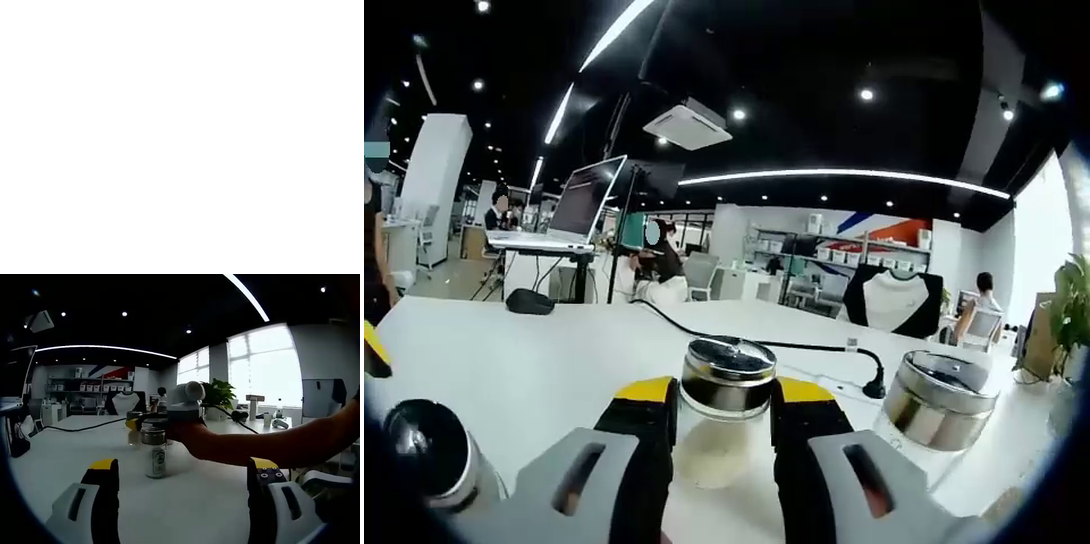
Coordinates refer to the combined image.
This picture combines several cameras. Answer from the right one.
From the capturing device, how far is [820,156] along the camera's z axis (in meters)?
3.464

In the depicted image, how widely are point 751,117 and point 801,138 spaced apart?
840mm

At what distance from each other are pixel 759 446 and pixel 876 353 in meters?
0.437

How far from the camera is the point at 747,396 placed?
94 millimetres

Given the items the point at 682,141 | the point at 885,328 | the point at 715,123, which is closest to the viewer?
the point at 885,328

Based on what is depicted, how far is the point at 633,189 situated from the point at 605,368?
1.704 metres

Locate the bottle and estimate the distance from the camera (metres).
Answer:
[724,410], 0.093 metres

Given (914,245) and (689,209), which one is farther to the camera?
(689,209)

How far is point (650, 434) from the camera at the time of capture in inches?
2.34

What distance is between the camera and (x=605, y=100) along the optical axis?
433mm

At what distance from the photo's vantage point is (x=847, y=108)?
2.099 meters

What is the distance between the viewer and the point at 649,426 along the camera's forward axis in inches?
2.48

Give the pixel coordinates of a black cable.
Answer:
(801,347)

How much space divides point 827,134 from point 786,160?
114.3 cm

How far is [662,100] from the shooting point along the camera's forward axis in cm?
242.2

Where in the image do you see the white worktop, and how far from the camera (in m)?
(558, 362), 0.213 m

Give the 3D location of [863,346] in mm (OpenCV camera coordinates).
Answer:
(343, 185, 500)

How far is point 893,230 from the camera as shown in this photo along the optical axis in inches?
155.49

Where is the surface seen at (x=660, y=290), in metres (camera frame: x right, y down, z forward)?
(-0.540, 0.163, 1.963)

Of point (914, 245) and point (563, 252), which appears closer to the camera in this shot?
point (563, 252)
